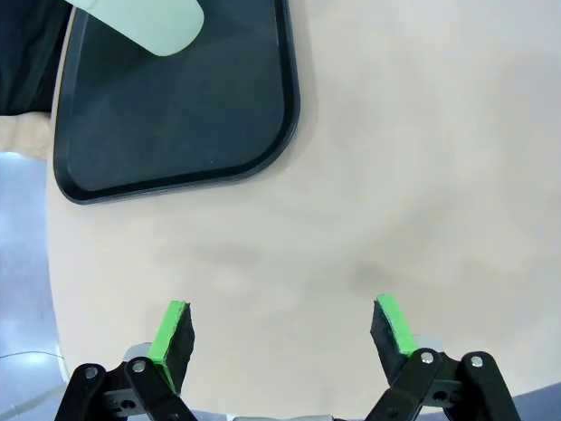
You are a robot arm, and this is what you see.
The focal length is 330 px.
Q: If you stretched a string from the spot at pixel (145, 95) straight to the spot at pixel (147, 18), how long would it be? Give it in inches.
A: 3.2 in
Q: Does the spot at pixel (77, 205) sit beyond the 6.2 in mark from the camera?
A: yes
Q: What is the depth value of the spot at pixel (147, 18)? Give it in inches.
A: 8.4 in
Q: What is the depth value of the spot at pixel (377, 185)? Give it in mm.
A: 232 mm
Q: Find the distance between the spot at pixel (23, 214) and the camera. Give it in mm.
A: 1477 mm
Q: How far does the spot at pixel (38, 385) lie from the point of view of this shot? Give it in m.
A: 1.434 m
